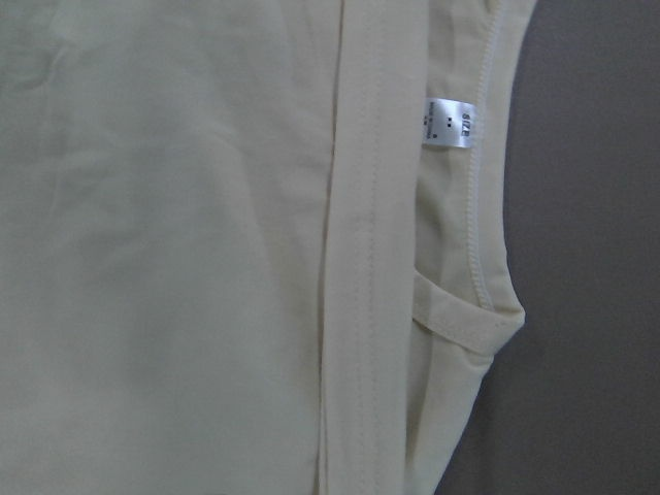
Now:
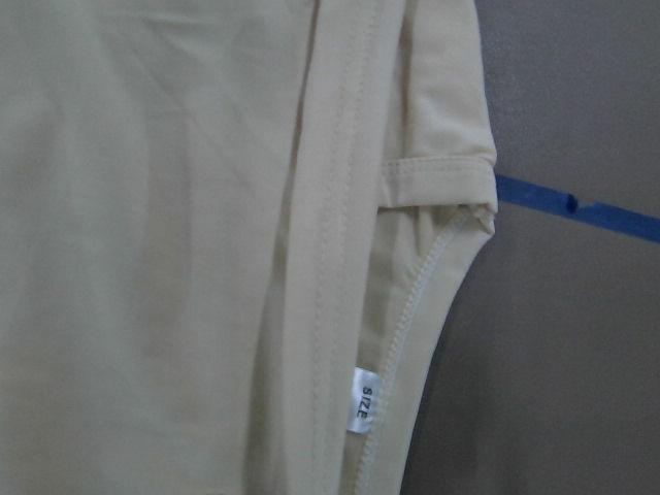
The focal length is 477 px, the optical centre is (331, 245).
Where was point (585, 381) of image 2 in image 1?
[646, 87]
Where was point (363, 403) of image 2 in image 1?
[464, 125]
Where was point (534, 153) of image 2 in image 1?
out of view
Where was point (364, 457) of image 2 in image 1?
[471, 165]
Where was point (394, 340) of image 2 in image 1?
[481, 75]
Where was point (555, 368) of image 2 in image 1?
[619, 81]
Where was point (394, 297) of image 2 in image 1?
[476, 43]
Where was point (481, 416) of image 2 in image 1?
[561, 126]
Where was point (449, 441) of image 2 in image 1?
[537, 148]
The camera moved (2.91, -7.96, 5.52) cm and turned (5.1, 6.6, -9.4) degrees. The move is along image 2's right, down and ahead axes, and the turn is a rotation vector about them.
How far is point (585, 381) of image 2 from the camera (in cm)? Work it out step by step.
Same point in image 1: (646, 87)
Lens distortion: small
Corrected for the turn = (646, 87) rotated by (-5.1, -6.6, 9.4) degrees = (583, 186)
Shift in y = 186 - 381 = -195 px
Pixels from centre = 186 - 245 = -59 px
Depth = (focal length · move down - pixels from centre · move ahead) / shift = (477 · (-7.96) - (-59) · 5.52) / (-195) = (-3796.92 - (-325.68)) / (-195) = -3471.24 / (-195) = 17.8 cm
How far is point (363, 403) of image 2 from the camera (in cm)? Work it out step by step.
Same point in image 1: (464, 125)
Lens distortion: small
Corrected for the turn = (464, 125) rotated by (-5.1, -6.6, 9.4) degrees = (418, 189)
Shift in y = 189 - 403 = -214 px
Pixels from centre = 189 - 245 = -56 px
Depth = (focal length · move down - pixels from centre · move ahead) / shift = (477 · (-7.96) - (-56) · 5.52) / (-214) = (-3796.92 - (-309.12)) / (-214) = -3487.8 / (-214) = 16.3 cm
